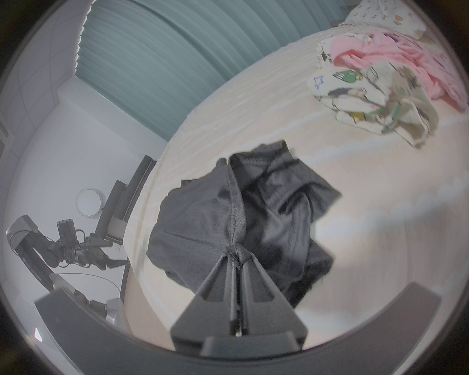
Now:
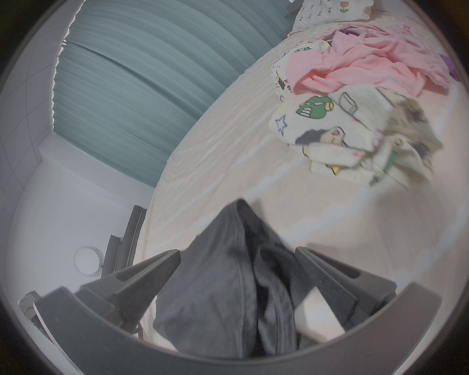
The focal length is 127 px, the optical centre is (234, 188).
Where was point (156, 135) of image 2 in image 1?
[181, 89]
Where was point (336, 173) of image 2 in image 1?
[356, 122]
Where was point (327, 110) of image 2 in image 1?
[357, 79]
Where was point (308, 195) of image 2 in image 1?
[331, 134]
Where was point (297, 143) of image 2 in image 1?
[329, 94]
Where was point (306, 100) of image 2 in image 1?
[342, 71]
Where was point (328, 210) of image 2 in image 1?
[346, 144]
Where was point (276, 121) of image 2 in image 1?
[314, 78]
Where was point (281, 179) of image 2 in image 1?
[309, 122]
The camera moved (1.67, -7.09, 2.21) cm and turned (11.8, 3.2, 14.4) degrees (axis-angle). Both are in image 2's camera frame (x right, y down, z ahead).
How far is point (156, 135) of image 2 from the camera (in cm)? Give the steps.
Same point in image 1: (181, 89)
Lens distortion: too large to triangulate
Estimated depth ≈ 147.5 cm
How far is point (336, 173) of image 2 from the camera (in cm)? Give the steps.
Same point in image 1: (356, 122)
Lens distortion: too large to triangulate
Estimated depth ≈ 10.0 cm
